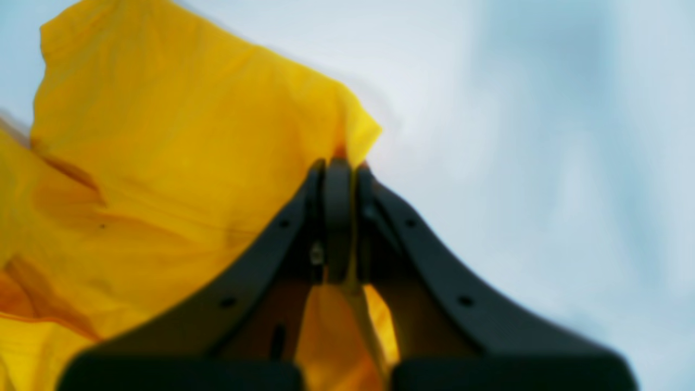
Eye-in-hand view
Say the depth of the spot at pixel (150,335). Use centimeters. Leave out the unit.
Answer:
4.9
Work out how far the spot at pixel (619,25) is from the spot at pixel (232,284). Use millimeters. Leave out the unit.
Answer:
166
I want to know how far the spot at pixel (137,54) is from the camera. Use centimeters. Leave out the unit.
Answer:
14.1
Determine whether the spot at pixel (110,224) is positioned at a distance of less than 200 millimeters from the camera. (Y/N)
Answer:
Y
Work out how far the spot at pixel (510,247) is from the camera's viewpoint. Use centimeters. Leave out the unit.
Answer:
12.5
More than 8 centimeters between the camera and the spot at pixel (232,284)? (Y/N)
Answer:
N
